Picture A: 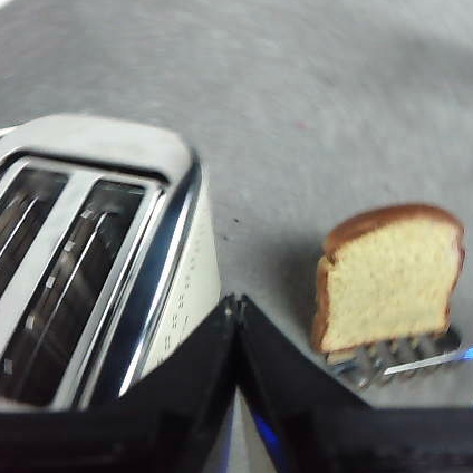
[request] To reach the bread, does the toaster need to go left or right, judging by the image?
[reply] right
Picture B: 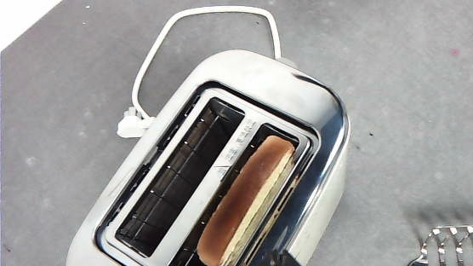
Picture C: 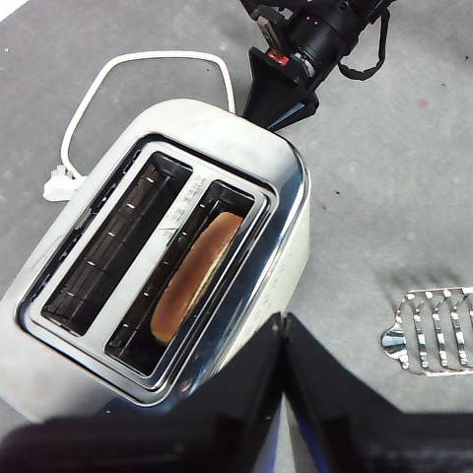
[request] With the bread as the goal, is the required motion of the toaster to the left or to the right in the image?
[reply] right
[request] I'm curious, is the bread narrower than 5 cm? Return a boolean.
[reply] True
